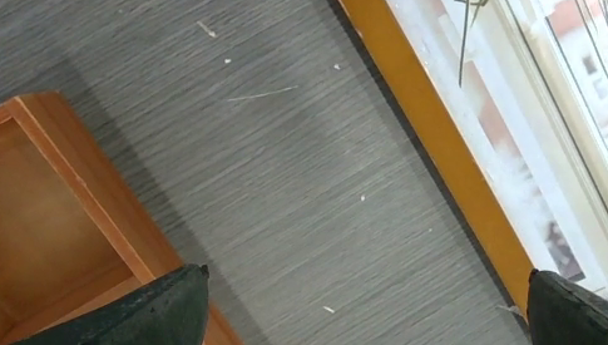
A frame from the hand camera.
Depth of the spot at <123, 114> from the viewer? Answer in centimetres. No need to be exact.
roughly 29 cm
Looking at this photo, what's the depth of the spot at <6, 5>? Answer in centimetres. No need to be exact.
roughly 27 cm
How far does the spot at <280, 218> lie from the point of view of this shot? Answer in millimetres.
roughly 302 mm
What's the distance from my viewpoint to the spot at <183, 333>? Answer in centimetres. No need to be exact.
roughly 13 cm
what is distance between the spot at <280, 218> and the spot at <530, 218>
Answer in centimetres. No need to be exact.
roughly 15 cm
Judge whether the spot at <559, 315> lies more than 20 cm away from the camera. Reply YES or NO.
NO
